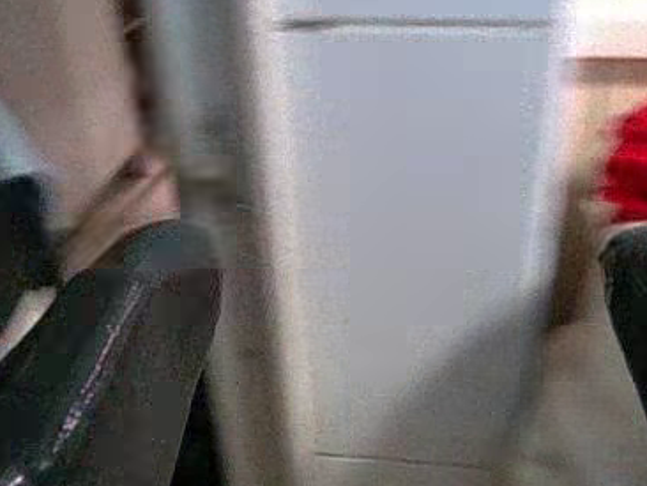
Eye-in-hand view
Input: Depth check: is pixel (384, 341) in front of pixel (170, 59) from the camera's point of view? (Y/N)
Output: N.
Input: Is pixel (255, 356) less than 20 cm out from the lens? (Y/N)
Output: N.
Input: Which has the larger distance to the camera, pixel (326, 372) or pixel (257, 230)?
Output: Pixel (326, 372).
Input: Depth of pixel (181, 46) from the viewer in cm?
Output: 31.1 cm.
